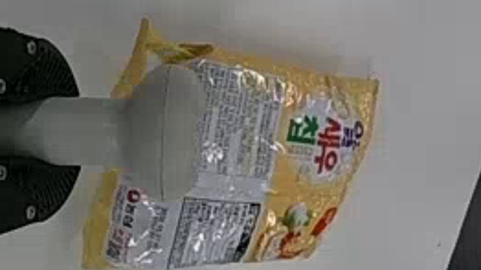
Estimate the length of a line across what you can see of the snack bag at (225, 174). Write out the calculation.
True span ≈ 15.8 cm
Edge pixels: (202, 263), (256, 57)
Apparent span = sqrt((256 - 202)^2 + (263 - 57)^2) = 213 px
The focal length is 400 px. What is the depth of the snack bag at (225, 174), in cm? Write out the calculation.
Distance from the camera = focal length * true span / apparent span = 400 * 15.8 / 213 = 29.7 cm
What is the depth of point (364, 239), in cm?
45.5
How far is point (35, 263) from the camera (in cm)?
30.5
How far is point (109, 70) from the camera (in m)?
0.299
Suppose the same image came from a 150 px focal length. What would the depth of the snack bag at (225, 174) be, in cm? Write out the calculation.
Distance from the camera = focal length * true span / apparent span = 150 * 15.8 / 213 = 11.1 cm
